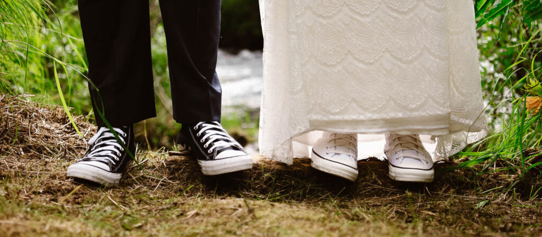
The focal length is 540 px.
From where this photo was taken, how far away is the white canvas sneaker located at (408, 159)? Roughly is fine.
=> The depth of the white canvas sneaker located at (408, 159) is 1.3 m.
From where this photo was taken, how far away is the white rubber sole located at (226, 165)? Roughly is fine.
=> The depth of the white rubber sole located at (226, 165) is 1.2 m.
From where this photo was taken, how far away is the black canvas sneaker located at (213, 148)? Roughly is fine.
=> The depth of the black canvas sneaker located at (213, 148) is 1.2 m.
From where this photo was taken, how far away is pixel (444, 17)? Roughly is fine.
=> The depth of pixel (444, 17) is 1.2 m.
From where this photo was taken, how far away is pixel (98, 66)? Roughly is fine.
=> The depth of pixel (98, 66) is 1.3 m.
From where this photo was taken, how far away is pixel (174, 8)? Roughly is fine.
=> The depth of pixel (174, 8) is 1.2 m.
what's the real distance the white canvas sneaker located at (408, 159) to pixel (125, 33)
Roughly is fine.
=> The Euclidean distance from the white canvas sneaker located at (408, 159) to pixel (125, 33) measures 0.7 m.
